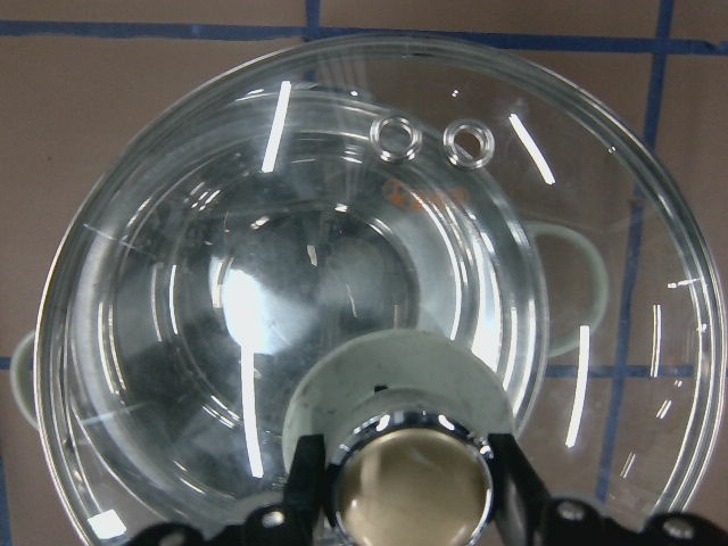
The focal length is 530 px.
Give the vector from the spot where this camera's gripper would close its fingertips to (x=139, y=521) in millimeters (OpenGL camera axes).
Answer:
(-98, -37, -40)

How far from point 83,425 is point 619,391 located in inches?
14.72

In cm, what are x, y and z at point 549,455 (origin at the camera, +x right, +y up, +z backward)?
(14.7, -14.6, -42.2)

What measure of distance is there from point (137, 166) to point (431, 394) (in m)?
0.12

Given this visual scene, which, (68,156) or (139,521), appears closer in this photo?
(139,521)

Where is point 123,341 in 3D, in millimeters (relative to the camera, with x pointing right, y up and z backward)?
(-93, -26, -203)

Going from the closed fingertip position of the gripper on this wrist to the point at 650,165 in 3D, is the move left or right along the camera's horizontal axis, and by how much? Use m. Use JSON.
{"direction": "right", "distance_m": 0.086}

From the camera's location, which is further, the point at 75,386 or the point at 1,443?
the point at 1,443

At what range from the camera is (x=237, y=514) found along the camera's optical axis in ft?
0.74

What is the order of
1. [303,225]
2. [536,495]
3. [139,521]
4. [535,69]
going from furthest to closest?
[303,225] > [139,521] > [535,69] > [536,495]

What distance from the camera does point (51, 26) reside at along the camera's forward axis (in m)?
0.35

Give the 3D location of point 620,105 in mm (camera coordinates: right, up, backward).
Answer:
(179, 118, -372)

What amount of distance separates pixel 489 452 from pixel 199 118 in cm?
14.3

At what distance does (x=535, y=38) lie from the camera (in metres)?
0.36

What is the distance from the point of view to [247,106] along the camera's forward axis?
7.42 inches

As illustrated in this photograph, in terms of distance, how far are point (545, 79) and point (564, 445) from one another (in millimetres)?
330

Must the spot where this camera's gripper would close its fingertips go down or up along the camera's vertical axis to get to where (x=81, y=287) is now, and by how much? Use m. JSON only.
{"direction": "up", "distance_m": 0.053}

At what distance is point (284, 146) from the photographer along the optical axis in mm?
214

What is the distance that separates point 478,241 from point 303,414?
0.15 m

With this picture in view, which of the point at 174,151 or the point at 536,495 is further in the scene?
the point at 174,151

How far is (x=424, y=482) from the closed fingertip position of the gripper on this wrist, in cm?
3.1

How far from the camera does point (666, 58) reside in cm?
36.7

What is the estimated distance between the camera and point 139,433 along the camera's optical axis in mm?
207

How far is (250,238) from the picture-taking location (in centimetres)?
25.4

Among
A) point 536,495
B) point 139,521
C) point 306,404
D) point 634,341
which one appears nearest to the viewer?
point 536,495

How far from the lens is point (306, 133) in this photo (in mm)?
211

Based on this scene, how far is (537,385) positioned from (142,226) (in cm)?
20.4
